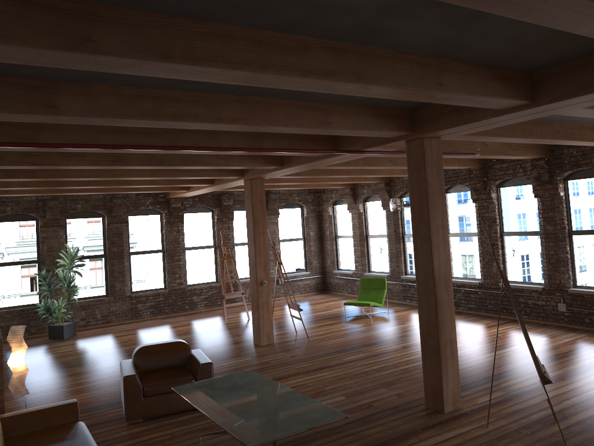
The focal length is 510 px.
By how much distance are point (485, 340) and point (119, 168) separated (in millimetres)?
6591

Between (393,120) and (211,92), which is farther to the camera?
(393,120)

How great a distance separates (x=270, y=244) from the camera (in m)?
15.2

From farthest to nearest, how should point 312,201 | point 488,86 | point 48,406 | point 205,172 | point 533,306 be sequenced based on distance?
1. point 312,201
2. point 533,306
3. point 205,172
4. point 48,406
5. point 488,86

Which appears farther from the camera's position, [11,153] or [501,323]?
[501,323]

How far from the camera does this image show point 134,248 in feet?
43.6

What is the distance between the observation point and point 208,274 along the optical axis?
561 inches

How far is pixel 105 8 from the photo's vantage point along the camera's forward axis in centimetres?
263

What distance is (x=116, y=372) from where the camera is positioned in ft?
27.2

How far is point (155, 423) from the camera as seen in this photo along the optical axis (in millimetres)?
5956

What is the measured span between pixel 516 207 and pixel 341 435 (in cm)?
690

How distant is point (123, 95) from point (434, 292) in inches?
151

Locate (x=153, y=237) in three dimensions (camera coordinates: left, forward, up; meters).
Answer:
(3.79, 13.55, -1.00)

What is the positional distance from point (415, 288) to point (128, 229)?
7403mm

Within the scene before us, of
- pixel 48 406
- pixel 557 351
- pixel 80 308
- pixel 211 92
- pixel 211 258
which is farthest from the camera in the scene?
pixel 211 258

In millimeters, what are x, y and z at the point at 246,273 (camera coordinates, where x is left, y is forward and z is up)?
(1451, 14863, -2138)

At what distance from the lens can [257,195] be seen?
31.5ft

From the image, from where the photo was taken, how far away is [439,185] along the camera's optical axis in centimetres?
590

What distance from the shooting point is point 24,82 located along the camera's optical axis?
3.74 m

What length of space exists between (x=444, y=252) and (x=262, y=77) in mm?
3547

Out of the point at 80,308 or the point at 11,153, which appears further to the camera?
the point at 80,308

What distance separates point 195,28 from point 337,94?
2189mm

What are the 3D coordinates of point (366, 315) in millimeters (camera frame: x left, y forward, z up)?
(-1584, 11740, -2656)
